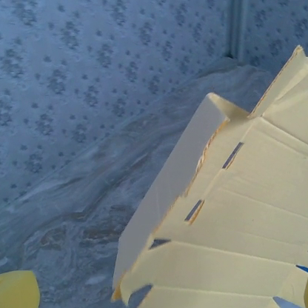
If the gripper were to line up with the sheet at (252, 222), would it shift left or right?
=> Right
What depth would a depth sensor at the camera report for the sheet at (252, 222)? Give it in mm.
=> 208 millimetres
